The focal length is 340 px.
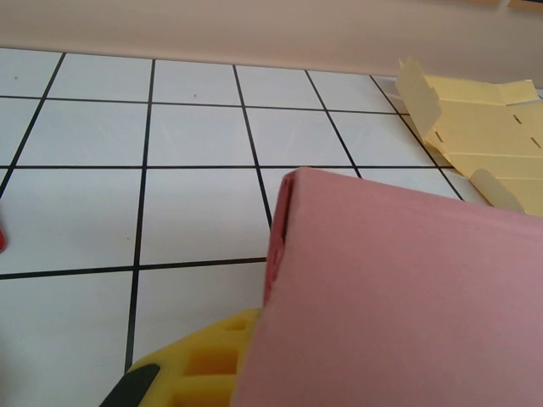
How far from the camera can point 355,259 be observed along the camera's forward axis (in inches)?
2.70

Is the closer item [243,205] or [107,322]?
[107,322]

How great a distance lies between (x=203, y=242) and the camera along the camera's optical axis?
24.7 centimetres

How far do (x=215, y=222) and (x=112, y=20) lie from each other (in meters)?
0.320

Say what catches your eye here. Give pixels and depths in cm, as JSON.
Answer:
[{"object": "yellow cardboard blanks", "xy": [496, 144], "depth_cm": 40.6}, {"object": "pink box", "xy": [407, 297], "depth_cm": 6.3}]

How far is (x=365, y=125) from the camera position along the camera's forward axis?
39.3cm

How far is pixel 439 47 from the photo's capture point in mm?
516

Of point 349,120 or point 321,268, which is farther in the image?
point 349,120

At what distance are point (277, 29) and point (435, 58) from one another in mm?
266

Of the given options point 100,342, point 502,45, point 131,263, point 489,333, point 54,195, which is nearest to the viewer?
point 489,333

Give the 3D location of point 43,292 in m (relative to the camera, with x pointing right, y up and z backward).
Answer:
(-0.138, -0.054, -0.203)

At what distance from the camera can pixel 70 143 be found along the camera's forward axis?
11.52 inches

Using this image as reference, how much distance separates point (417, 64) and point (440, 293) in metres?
0.376

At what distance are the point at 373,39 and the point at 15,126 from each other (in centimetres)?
45.8

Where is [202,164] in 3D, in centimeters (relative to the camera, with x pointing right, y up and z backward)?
(-6.1, 3.7, -30.2)

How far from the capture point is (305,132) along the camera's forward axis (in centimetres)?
36.2

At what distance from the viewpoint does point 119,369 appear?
182 millimetres

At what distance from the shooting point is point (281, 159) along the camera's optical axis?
32.5 centimetres
